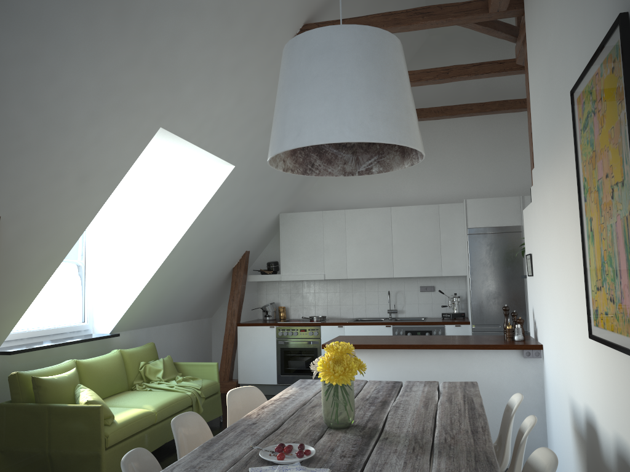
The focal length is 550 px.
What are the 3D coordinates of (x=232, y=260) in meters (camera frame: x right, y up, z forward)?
(-1.07, -0.32, 7.08)

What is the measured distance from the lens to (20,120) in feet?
9.72

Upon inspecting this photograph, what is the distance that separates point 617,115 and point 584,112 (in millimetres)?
482

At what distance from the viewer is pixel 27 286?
157 inches

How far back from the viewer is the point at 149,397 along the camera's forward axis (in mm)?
4788

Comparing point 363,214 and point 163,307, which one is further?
point 363,214

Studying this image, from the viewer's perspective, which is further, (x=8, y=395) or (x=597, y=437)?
(x=8, y=395)

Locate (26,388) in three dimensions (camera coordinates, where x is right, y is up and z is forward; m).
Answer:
(-2.12, -1.12, 4.00)

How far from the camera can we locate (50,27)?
2.74 meters

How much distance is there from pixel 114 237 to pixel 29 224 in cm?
211

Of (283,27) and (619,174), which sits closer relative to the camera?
(619,174)

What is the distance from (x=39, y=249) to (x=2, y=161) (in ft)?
3.07

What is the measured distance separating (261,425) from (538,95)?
2.83 m

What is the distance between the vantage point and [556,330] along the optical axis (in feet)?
11.4

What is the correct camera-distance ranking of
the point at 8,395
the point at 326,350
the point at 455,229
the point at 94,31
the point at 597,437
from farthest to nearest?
the point at 455,229, the point at 8,395, the point at 94,31, the point at 597,437, the point at 326,350

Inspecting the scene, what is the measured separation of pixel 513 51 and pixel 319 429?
643 centimetres

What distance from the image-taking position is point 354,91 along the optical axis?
7.03ft

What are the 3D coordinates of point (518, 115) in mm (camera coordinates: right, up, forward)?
(2667, 1577, 7155)

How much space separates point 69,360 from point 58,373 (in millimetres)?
259

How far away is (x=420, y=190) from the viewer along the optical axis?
7389 millimetres

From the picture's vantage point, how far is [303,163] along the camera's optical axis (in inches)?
107

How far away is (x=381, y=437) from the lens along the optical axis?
7.26ft

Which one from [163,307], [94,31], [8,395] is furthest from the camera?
[163,307]
